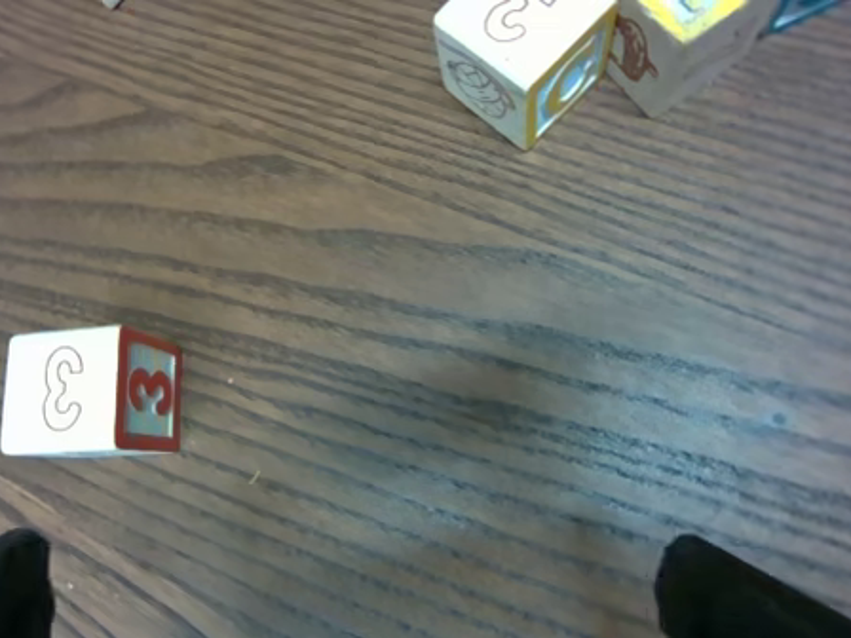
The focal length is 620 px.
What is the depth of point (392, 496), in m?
0.15
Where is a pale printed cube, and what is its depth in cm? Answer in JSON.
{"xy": [527, 59], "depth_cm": 13.6}
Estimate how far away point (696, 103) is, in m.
0.16
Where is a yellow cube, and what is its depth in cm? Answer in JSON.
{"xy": [688, 37], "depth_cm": 13.0}
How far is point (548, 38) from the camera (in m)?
0.14
